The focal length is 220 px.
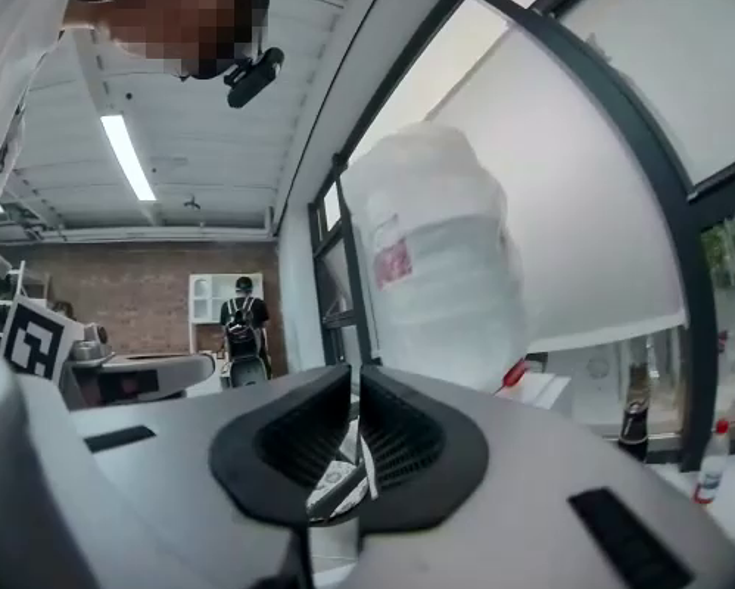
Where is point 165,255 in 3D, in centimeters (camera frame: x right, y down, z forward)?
(-287.3, -46.0, 246.3)

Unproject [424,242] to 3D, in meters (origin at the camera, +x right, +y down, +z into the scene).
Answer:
(0.081, -0.072, 0.300)

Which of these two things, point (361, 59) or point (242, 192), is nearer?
point (361, 59)

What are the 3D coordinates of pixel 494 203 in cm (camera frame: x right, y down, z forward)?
(19.3, -13.1, 29.2)

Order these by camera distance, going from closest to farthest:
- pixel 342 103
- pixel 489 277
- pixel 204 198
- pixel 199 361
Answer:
pixel 199 361 → pixel 489 277 → pixel 342 103 → pixel 204 198

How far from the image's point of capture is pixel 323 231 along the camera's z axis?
8.204ft

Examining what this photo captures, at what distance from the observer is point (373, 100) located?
1290 mm

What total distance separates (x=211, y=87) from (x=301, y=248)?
180.4 centimetres

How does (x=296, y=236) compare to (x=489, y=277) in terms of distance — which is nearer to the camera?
(x=489, y=277)

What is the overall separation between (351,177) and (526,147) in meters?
0.713

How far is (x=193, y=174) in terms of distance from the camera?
1847mm

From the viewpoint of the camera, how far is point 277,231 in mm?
3213

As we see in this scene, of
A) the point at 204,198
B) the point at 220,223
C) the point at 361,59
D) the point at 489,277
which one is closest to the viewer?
the point at 489,277

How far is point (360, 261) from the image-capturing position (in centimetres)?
167.9

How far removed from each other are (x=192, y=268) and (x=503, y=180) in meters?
3.586

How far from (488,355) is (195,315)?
3175 millimetres

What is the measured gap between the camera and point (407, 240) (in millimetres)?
317

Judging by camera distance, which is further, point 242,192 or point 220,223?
point 220,223

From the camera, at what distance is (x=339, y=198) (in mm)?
1785

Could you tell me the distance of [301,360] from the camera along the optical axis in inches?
89.16

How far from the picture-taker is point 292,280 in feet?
7.844

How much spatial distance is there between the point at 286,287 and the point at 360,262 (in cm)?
145.7

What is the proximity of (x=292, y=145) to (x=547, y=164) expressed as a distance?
2.138 m
